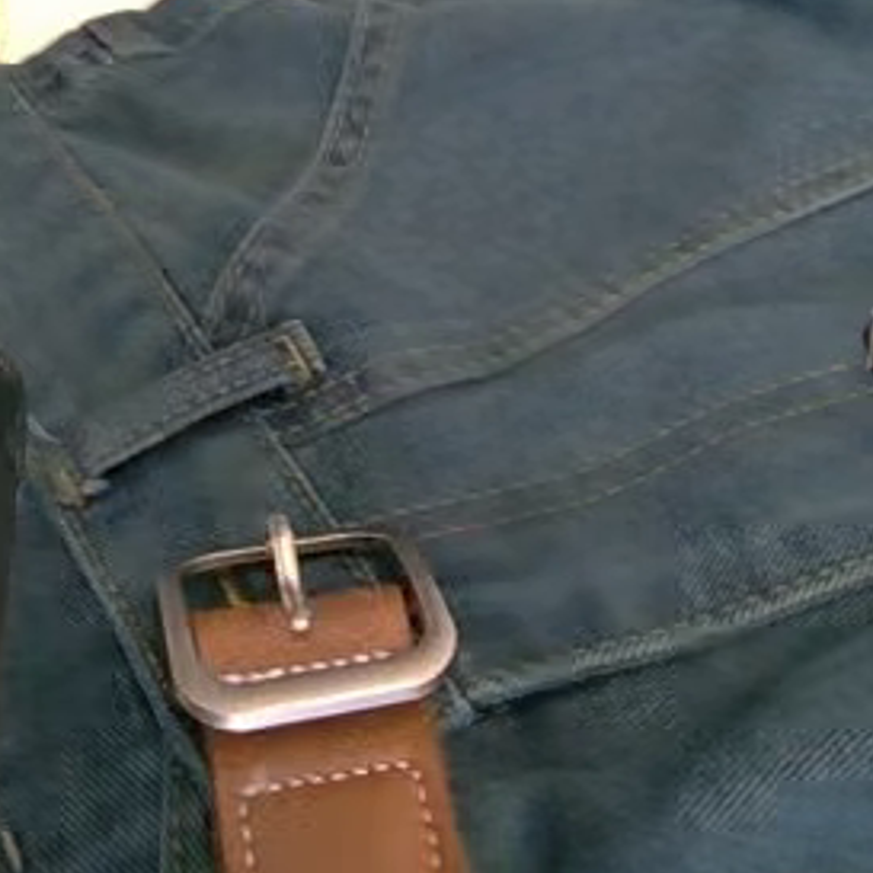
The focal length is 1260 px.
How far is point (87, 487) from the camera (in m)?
0.215
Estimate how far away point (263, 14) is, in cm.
30.7
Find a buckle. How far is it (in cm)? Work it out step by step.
Pixel: (362, 685)
Edge pixels: (167, 644), (436, 590)
Span in pixels = √((436 − 167)² + (644 − 590)²) = 274 px
Actual span ≈ 3.8 cm
Distance from the camera = focal length × actual span / span in pixels = 1260 × 3.8 / 274 = 17.5 cm
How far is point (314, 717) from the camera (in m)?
0.163
